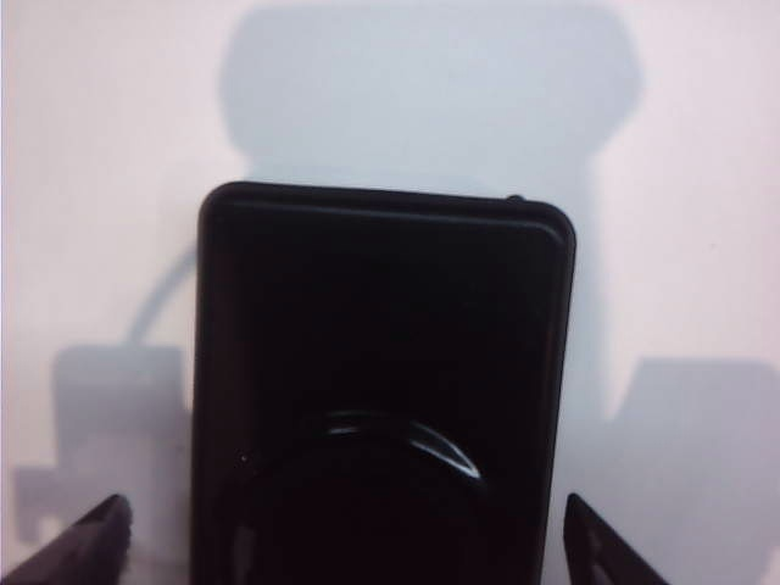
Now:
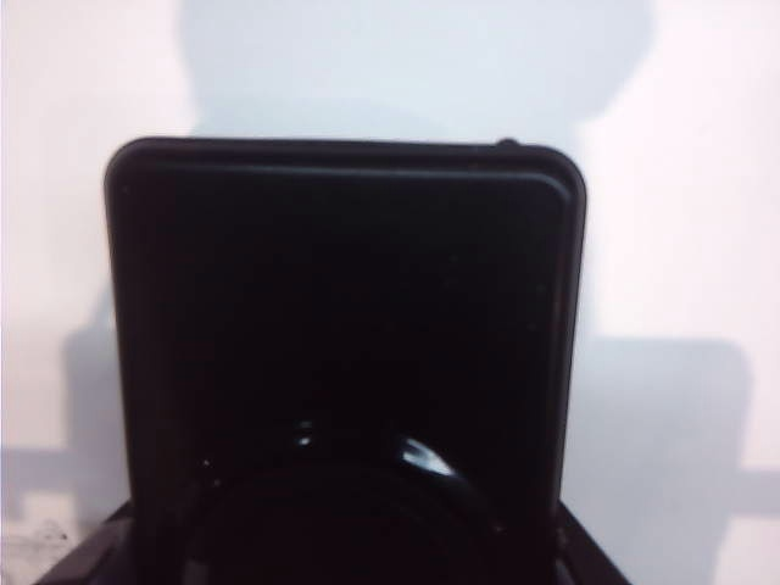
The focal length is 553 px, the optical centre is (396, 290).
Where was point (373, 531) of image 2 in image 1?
moved
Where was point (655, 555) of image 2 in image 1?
out of view
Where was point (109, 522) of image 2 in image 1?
on the gripper
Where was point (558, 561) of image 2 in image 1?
on the gripper
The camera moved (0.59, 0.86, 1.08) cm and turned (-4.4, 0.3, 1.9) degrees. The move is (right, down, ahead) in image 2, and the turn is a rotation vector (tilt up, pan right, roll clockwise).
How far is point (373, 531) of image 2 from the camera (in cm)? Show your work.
In image 1: it moved, so can't triangulate
Depth by eye ≈ 8.3 cm
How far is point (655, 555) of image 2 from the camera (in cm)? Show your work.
In image 1: out of view, so can't triangulate
Depth by eye ≈ 12.3 cm
